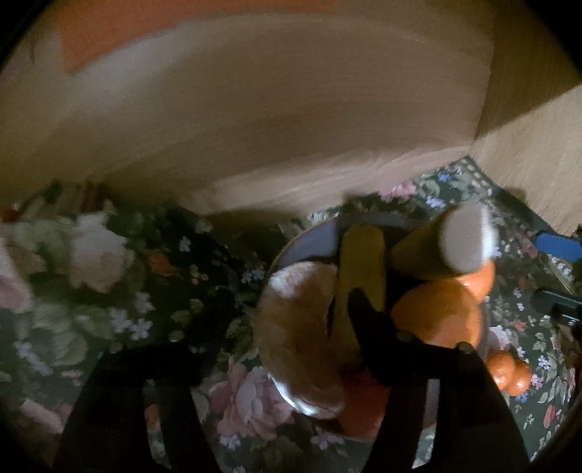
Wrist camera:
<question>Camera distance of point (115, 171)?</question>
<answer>Approx. 5.1 inches</answer>
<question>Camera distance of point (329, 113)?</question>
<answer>Approx. 6.8 inches</answer>
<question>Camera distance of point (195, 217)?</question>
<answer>Approx. 5.1 inches</answer>
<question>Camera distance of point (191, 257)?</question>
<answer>Approx. 6.0 inches</answer>
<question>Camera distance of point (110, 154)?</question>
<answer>Approx. 4.7 inches</answer>
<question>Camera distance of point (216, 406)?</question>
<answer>Approx. 4.4 inches</answer>
